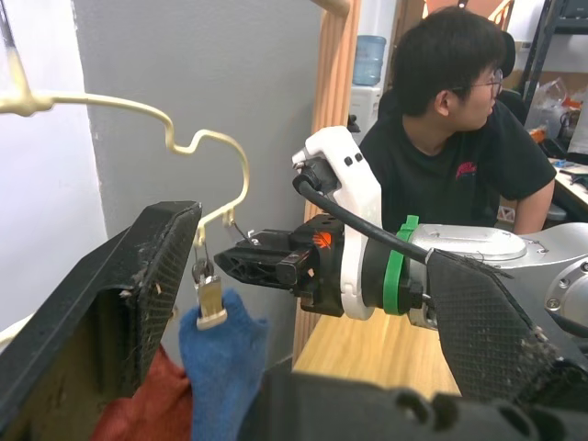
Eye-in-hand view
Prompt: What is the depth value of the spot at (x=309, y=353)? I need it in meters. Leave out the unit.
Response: 0.526

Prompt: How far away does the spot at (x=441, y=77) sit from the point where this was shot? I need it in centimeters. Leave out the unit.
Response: 72.9

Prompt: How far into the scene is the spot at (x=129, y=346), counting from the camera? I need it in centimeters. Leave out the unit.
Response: 6.5

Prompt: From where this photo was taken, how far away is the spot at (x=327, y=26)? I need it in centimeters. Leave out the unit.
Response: 58.0

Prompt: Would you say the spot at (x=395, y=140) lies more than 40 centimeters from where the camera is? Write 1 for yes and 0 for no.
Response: 1

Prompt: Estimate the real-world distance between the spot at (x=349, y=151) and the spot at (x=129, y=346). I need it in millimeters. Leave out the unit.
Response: 158

